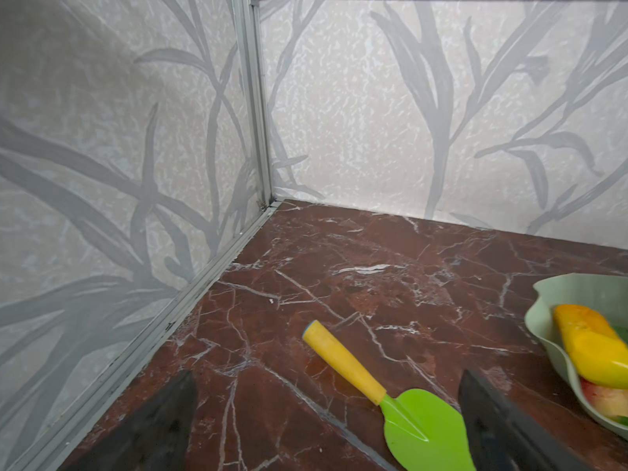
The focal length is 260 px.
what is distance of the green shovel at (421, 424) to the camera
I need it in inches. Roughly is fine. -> 10 inches
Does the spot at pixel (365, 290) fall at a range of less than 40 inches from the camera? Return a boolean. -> true
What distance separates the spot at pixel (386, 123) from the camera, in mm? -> 522 millimeters
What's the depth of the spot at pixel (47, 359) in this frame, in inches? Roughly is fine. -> 12 inches
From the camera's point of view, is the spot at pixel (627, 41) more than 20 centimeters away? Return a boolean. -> true
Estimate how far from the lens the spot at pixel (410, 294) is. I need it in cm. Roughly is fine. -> 38 centimeters
